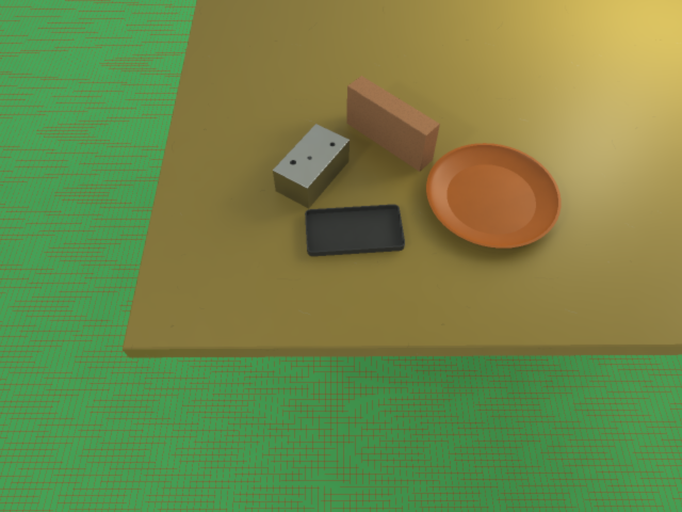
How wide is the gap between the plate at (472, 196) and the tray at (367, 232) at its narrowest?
4.1 cm
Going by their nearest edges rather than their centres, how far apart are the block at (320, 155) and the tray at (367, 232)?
0.9 cm
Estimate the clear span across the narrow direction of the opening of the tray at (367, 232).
6.7 cm
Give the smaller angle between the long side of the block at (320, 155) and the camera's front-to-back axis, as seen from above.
33 degrees
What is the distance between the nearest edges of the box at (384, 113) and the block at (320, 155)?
5.4 cm
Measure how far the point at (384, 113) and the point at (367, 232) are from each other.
17.1 cm
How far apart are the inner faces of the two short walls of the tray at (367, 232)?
12.6 cm
